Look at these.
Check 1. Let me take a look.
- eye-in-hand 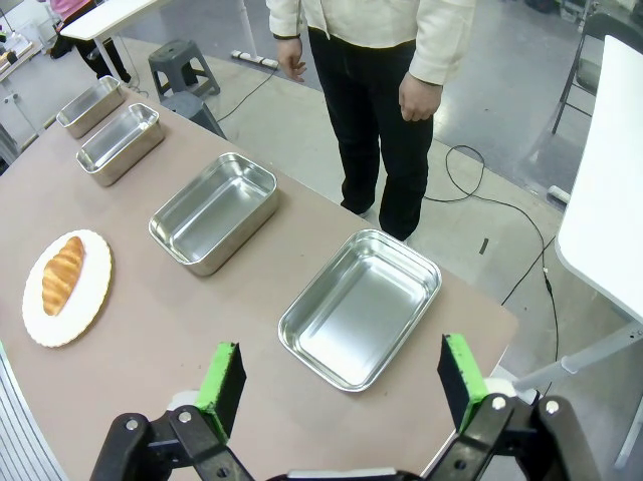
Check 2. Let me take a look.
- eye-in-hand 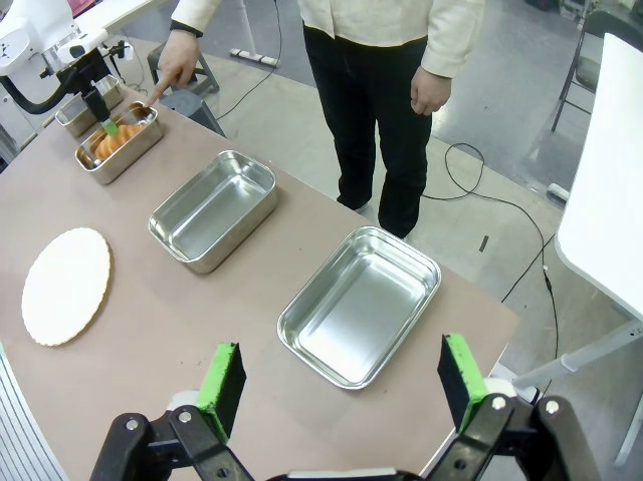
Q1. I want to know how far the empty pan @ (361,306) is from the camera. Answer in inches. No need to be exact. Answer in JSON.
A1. {"value_in": 18}

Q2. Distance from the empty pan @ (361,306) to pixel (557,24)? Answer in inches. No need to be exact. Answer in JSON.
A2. {"value_in": 143}

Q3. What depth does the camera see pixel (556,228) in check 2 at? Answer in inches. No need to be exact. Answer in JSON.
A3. {"value_in": 57}

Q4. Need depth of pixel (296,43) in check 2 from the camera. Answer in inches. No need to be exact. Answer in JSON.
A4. {"value_in": 97}

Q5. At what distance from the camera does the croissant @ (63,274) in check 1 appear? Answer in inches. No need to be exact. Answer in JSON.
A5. {"value_in": 20}

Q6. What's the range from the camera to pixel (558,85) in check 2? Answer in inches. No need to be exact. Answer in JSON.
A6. {"value_in": 77}

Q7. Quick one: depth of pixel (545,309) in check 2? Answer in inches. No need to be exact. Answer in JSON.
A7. {"value_in": 50}

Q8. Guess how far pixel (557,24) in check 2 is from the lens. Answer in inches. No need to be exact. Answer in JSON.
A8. {"value_in": 95}

